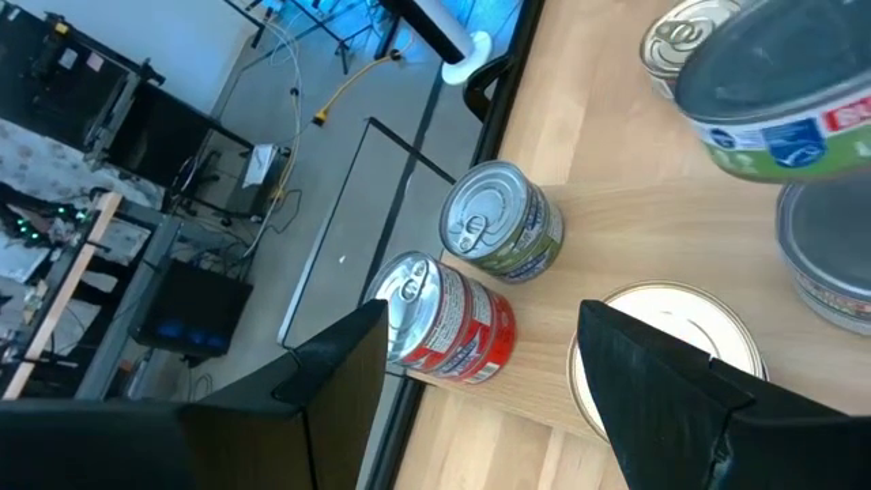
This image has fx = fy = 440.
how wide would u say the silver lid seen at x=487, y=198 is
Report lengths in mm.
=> 83 millimetres
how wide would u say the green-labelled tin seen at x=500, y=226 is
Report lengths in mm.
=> 102 millimetres
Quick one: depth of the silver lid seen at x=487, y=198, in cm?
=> 35.3 centimetres
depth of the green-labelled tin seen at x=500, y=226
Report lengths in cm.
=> 33.3 centimetres
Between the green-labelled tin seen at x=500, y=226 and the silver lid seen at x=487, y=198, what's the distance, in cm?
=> 3.2 centimetres
